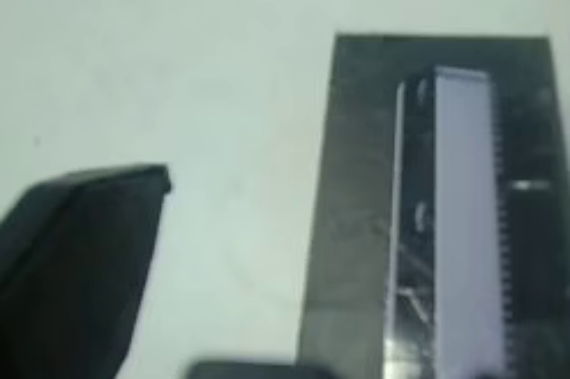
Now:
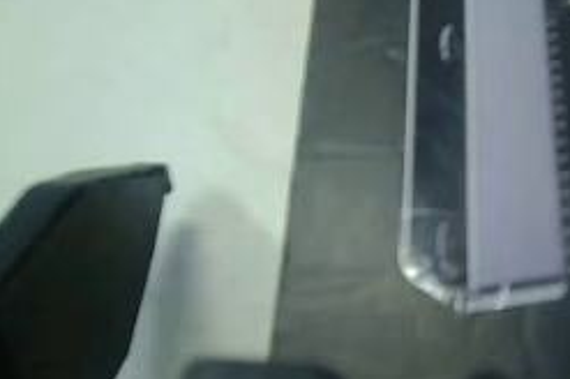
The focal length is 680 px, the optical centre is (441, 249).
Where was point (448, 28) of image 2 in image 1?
[422, 204]
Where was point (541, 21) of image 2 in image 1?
[493, 201]
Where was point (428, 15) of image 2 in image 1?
[406, 193]
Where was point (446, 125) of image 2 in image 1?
[418, 290]
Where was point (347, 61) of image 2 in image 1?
[342, 234]
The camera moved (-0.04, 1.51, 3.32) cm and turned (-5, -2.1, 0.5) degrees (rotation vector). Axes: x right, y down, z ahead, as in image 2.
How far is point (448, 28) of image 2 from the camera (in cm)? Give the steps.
In image 1: (422, 204)
Lens distortion: small
With the camera's turn undone = (422, 204) rotated by (5, 2.1, -0.5) degrees = (446, 144)
Disparity in y = 144 - 28 = 116 px
Pixels from centre = 144 - 249 = -105 px
Depth = (focal length * move down - pixels from centre * move ahead) / disparity = (680 * 1.51 - (-105) * 3.32) / 116 = (1026.8 - (-348.6)) / 116 = 1375.4 / 116 = 11.9 cm
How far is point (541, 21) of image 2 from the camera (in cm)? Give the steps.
In image 1: (493, 201)
Lens distortion: small
With the camera's turn undone = (493, 201) rotated by (5, 2.1, -0.5) degrees = (518, 140)
Disparity in y = 140 - 21 = 119 px
Pixels from centre = 140 - 249 = -109 px
Depth = (focal length * move down - pixels from centre * move ahead) / disparity = (680 * 1.51 - (-109) * 3.32) / 119 = (1026.8 - (-361.88)) / 119 = 1388.68 / 119 = 11.7 cm
